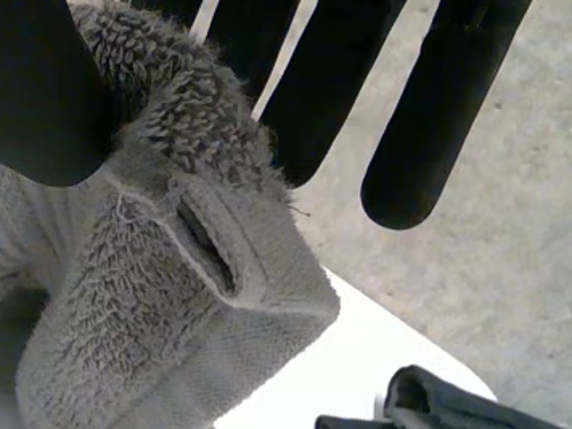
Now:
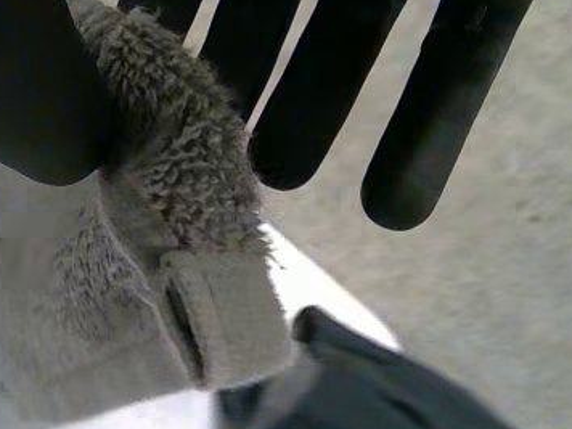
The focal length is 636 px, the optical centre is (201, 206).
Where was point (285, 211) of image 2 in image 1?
[353, 261]
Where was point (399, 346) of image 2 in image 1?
[498, 398]
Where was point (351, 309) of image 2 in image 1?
[438, 361]
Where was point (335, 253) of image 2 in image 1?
[412, 301]
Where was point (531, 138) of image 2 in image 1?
out of view
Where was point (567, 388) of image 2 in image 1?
out of view
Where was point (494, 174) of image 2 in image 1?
out of view
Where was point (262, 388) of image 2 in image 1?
out of view
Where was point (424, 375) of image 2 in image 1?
out of view
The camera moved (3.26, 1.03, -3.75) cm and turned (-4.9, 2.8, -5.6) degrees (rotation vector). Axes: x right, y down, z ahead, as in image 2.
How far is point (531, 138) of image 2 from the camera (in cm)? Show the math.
Match in image 1: out of view, so can't triangulate
Depth by eye ≈ 65.9 cm
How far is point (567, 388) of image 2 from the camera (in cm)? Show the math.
Match in image 1: out of view, so can't triangulate
Depth by eye ≈ 73.0 cm
